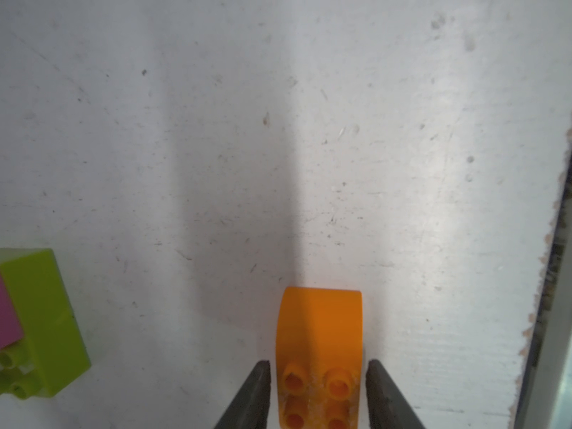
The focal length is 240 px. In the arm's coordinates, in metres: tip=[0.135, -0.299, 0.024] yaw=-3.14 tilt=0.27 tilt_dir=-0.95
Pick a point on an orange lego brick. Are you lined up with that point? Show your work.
Orange lego brick: at (319, 333)
Where the gripper would land: (307, 366)
Error right in the picture ≈ 0.006 m
Error up in the picture ≈ 0.021 m
Picture right, in the arm's axes = (cos(yaw), sin(yaw)) = (cos(-3.14), sin(-3.14)) = (-1.000, -0.002)
Picture up, in the arm's axes = (-sin(yaw), cos(yaw)) = (0.002, -1.000)
Move = error right × picture right + error up × picture up = 0.006 × (-1.000, -0.002) + 0.021 × (0.002, -1.000) = (-0.006, -0.021) m
New position = tip + move = (0.135, -0.299) + (-0.006, -0.021) = (0.129, -0.320) m
Length of the move = √((-0.006)² + (-0.021)²) = 0.022 m
Lined up (within 0.02 m)? 0.022 ≥ 0.02, so no
